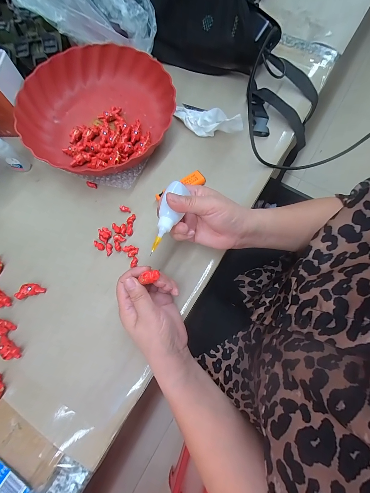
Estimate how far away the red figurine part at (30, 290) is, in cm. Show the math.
Opposite edges: (14, 297), (45, 288)
Physical size ~ 4.5 cm
Apparent size = sqrt((45 - 14)**2 + (297 - 288)**2) = 32 px
Focal length ~ 220 px
Depth = focal length * physical size / apparent size = 220 * 4.5 / 32 = 30.9 cm
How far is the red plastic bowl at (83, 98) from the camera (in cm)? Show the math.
Opposite edges: (14, 106), (176, 106)
Physical size ~ 27.4 cm
Apparent size = 176 - 14 = 162 px
Depth = focal length * physical size / apparent size = 220 * 27.4 / 162 = 37.2 cm
